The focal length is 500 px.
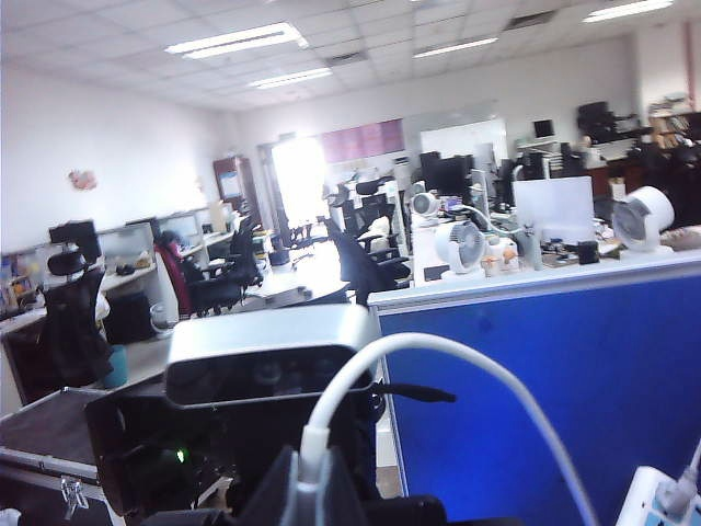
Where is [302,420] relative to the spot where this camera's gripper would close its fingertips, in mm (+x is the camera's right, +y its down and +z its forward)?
(-12, 24, 95)

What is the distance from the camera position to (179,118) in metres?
6.069

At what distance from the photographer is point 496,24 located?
5264mm

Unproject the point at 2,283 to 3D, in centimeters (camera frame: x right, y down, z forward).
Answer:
(-240.3, 14.9, 339.0)

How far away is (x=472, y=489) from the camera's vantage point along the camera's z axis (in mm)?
653

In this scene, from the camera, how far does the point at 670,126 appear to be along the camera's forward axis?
239.16 inches

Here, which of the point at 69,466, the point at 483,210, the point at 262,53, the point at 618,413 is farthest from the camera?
the point at 262,53

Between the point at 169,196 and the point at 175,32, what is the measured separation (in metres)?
1.974

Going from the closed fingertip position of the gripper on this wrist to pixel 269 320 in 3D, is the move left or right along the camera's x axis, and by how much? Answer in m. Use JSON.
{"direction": "left", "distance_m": 0.021}

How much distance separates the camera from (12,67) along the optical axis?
401.3cm

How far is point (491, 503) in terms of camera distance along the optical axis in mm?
653

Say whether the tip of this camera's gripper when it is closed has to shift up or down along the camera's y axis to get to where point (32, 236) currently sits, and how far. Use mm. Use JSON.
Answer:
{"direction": "up", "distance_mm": 231}

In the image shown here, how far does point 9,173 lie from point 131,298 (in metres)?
1.313

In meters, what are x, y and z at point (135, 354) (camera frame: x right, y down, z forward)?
(-1.811, 0.762, 4.088)

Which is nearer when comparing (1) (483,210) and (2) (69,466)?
(2) (69,466)

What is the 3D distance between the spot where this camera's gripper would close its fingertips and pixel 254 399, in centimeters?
8.9

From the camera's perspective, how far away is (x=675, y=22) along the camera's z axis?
6.162 m

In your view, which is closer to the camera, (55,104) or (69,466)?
(69,466)

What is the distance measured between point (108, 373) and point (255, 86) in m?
3.983

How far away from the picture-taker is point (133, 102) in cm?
532.1

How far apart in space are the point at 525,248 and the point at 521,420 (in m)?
1.981

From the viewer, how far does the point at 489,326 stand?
610mm

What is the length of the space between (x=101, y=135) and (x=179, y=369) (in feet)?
17.522

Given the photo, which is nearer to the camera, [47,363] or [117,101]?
[47,363]

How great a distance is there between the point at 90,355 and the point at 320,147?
4378 millimetres

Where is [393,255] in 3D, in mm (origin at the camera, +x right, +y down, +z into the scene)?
(272, -40, 3676)

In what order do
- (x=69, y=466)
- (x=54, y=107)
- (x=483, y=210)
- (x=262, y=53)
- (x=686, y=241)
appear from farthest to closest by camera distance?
1. (x=262, y=53)
2. (x=54, y=107)
3. (x=483, y=210)
4. (x=686, y=241)
5. (x=69, y=466)
